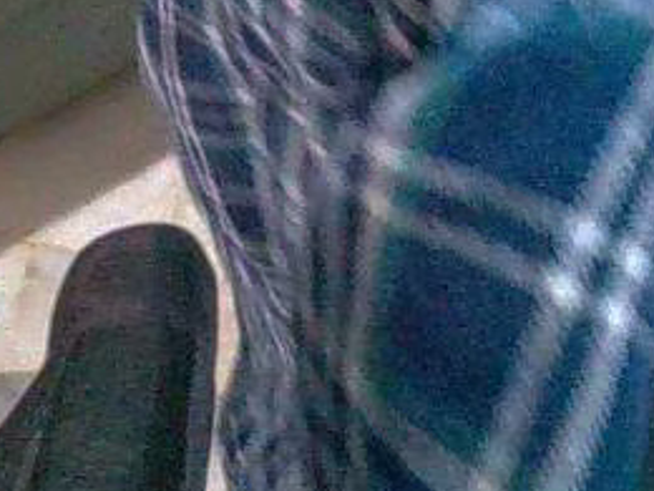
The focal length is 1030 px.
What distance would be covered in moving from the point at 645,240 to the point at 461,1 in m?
0.018

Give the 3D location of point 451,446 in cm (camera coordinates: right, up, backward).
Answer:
(0.7, -1.2, -6.2)

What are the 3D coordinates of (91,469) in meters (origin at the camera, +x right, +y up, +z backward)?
(-0.015, -0.014, -0.064)

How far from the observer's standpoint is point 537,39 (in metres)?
0.062

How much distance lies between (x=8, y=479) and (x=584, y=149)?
0.134 ft

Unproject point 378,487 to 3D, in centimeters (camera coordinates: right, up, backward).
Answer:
(0.3, -1.5, -6.5)

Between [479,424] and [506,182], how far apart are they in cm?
1.4

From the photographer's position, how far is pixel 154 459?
66mm

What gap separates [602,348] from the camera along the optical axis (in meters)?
0.061

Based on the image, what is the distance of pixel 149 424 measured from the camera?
0.069 meters

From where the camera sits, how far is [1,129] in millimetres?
916

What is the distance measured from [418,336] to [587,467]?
0.012 metres

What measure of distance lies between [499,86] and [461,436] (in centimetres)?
2.1

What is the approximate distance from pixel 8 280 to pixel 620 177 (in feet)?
3.139

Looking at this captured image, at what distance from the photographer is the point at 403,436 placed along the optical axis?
63mm

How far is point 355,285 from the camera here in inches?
2.60

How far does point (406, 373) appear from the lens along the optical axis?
6.3 cm

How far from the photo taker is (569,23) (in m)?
0.062
